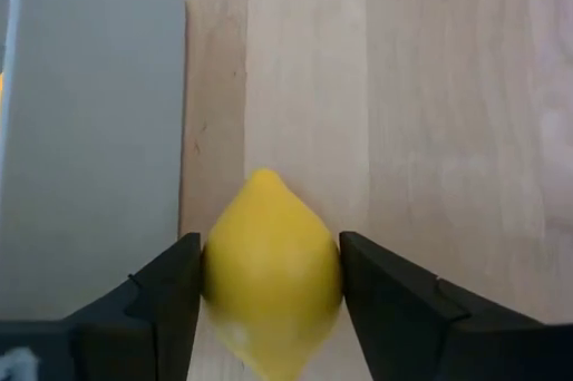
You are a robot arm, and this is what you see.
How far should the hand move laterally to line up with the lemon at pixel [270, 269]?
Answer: 2 millimeters to the left
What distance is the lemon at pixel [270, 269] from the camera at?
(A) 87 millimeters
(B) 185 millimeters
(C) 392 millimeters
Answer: A
